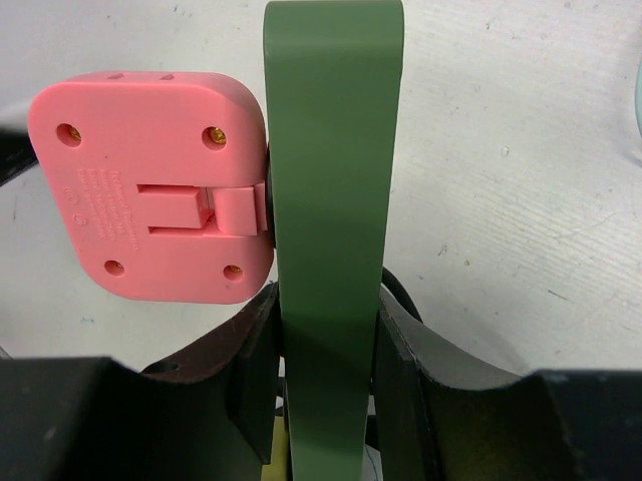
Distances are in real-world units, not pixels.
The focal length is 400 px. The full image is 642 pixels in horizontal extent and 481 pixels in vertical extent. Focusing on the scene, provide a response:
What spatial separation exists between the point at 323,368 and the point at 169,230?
0.205 ft

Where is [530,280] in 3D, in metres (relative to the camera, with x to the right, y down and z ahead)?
(0.108, 0.018, 0.211)

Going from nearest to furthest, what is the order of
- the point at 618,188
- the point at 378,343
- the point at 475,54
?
the point at 378,343
the point at 618,188
the point at 475,54

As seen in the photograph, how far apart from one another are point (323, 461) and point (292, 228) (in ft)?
0.316

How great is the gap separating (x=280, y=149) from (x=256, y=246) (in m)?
0.031

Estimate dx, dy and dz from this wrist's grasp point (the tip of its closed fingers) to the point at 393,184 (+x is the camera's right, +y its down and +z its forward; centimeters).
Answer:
(4.1, -5.6, 9.2)

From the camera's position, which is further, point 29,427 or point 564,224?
point 564,224

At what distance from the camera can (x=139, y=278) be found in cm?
11.5

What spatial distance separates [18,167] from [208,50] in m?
0.168

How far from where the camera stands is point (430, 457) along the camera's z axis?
0.064 metres

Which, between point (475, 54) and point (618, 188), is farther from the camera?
point (475, 54)

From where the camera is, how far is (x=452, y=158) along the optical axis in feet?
0.753

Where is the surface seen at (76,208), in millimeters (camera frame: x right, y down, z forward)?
(-68, -10, 105)

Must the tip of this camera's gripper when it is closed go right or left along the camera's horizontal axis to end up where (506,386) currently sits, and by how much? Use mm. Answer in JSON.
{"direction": "right", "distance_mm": 20}

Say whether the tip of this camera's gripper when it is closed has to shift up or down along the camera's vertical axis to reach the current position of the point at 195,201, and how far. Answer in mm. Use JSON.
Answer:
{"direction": "up", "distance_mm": 30}

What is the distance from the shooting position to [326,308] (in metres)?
0.114

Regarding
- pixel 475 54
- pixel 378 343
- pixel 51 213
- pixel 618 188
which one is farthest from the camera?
pixel 51 213

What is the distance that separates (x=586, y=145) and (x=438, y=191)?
0.078m

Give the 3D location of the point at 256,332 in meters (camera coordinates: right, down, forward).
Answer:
(-0.018, 0.021, 0.097)

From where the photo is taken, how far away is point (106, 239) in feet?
0.358

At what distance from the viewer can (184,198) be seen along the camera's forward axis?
0.102 meters

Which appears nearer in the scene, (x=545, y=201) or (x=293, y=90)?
(x=293, y=90)

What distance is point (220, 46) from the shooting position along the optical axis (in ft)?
0.978

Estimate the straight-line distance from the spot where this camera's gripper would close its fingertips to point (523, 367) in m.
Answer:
0.130

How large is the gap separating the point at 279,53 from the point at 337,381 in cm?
9.7

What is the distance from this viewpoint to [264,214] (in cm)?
10.8

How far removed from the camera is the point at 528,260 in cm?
21.2
